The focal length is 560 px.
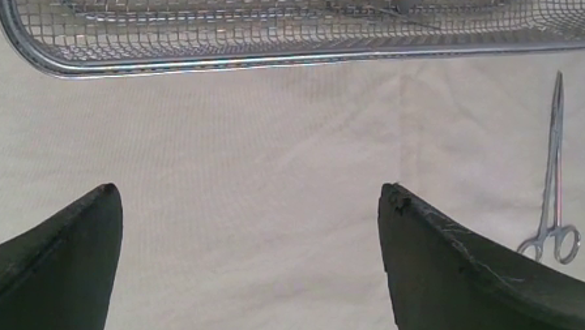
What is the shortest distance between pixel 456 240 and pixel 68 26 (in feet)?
0.695

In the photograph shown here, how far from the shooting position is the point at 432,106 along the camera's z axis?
37.2cm

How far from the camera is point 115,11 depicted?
0.848 feet

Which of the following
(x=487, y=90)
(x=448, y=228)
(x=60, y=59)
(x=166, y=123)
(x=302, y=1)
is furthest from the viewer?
(x=487, y=90)

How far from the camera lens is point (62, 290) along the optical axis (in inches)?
4.02

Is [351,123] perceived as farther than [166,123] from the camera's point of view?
Yes

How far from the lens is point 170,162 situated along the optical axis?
0.958ft

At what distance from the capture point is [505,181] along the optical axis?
425 millimetres

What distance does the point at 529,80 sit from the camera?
41.1 cm

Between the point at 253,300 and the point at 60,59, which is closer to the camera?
the point at 60,59

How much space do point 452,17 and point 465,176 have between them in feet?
0.366

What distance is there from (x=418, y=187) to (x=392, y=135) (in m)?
0.045

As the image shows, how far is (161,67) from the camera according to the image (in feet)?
0.687

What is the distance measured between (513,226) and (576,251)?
0.086 m

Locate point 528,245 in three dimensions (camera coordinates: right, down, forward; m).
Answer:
(0.183, 0.062, 0.455)

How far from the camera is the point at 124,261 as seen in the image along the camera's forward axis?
293mm

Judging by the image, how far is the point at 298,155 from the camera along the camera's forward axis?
1.082 feet

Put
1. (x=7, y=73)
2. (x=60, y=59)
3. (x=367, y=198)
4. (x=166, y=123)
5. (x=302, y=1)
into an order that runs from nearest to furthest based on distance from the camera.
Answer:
1. (x=60, y=59)
2. (x=7, y=73)
3. (x=166, y=123)
4. (x=302, y=1)
5. (x=367, y=198)

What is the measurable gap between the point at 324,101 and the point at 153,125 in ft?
0.336

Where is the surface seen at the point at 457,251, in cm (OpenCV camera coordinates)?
(2.8, 1.5, 9.9)

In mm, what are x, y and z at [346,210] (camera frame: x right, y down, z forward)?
(33, 28, 357)

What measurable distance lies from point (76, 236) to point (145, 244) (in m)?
0.193

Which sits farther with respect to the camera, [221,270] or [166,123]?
[221,270]
